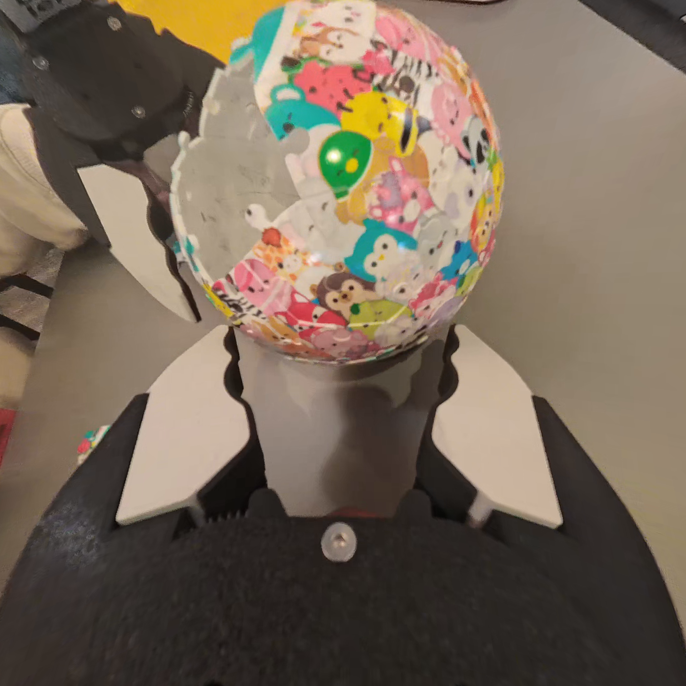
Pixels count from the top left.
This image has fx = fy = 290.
Prompt: Between the spot at pixel (93, 443) and the spot at pixel (613, 316), which is at greater depth?
Response: spot at pixel (93, 443)

Prompt: Is the spot at pixel (245, 97) less than 10cm away from where the picture was taken? Return a boolean.
Response: True

Prompt: Camera distance of the spot at pixel (145, 320)? I need it in cm. Leave out the unit.
Response: 26.5

Prompt: what is distance of the spot at pixel (447, 28) to the camera
I need it in cm. Leave out the unit.
Response: 26.2

Prompt: Can you tell how far the spot at pixel (129, 18) is from the camera? I need it in cm. Leave out the unit.
Response: 14.6

Prompt: How far does the spot at pixel (145, 320) sit from the spot at pixel (93, 443)? I need it in cm. Leave out the unit.
Response: 10.8

Prompt: dist the spot at pixel (613, 316) to the spot at pixel (129, 18)? I need it in cm. Leave out the unit.
Response: 28.4

Prompt: What depth would a depth sensor at the camera report for the spot at pixel (163, 71)? I need it in cm. Leave out the unit.
Response: 15.1

